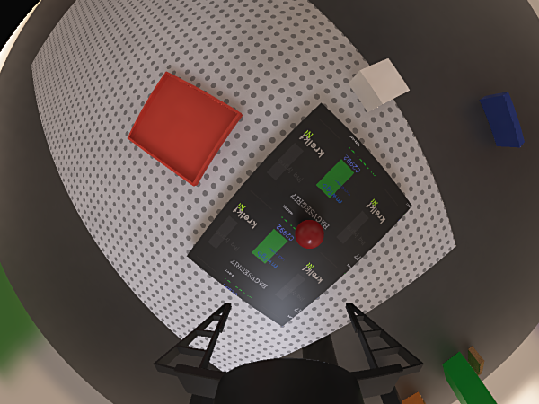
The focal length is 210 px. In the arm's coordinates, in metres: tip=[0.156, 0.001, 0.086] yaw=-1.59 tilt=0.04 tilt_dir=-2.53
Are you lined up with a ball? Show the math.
Ball: pixel (309, 233)
Spot straight below the gripper: (286, 255)
Gap right in the picture ≈ 0.022 m
Gap up in the picture ≈ 0.038 m
Picture right, in the arm's axes = (cos(yaw), sin(yaw)) = (cos(-1.59), sin(-1.59)) = (-0.019, -1.000)
Picture up, in the arm's axes = (-sin(yaw), cos(yaw)) = (1.000, -0.019)
Move = gap right × picture right + gap up × picture up = 0.022 × (-0.019, -1.000) + 0.038 × (1.000, -0.019) = (0.038, -0.023) m
New position = tip + move = (0.156, 0.001) + (0.038, -0.023) = (0.194, -0.022) m
Distance to move = √(0.038² + (-0.023)²) = 0.044 m
Lined up (within 0.02 m)? 0.044 ≥ 0.02, so no
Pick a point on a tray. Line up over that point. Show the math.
Tray: pixel (183, 127)
Spot straight below the gripper: (286, 255)
Gap right in the picture ≈ -0.130 m
Gap up in the picture ≈ 0.162 m
Picture right, in the arm's axes = (cos(yaw), sin(yaw)) = (cos(-1.59), sin(-1.59)) = (-0.019, -1.000)
Picture up, in the arm's axes = (-sin(yaw), cos(yaw)) = (1.000, -0.019)
Move = gap right × picture right + gap up × picture up = -0.130 × (-0.019, -1.000) + 0.162 × (1.000, -0.019) = (0.164, 0.127) m
New position = tip + move = (0.156, 0.001) + (0.164, 0.127) = (0.320, 0.128) m
Distance to move = √(0.164² + 0.127²) = 0.207 m
Lined up before moving (within 0.02 m)? 0.207 ≥ 0.02, so no
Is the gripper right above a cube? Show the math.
Cube: pixel (377, 84)
Spot straight below the gripper: (286, 255)
Gap right in the picture ≈ 0.095 m
Gap up in the picture ≈ 0.202 m
Picture right, in the arm's axes = (cos(yaw), sin(yaw)) = (cos(-1.59), sin(-1.59)) = (-0.019, -1.000)
Picture up, in the arm's axes = (-sin(yaw), cos(yaw)) = (1.000, -0.019)
Move = gap right × picture right + gap up × picture up = 0.095 × (-0.019, -1.000) + 0.202 × (1.000, -0.019) = (0.200, -0.099) m
New position = tip + move = (0.156, 0.001) + (0.200, -0.099) = (0.356, -0.098) m
Distance to move = √(0.200² + (-0.099)²) = 0.223 m
Lined up (within 0.02 m)? 0.223 ≥ 0.02, so no
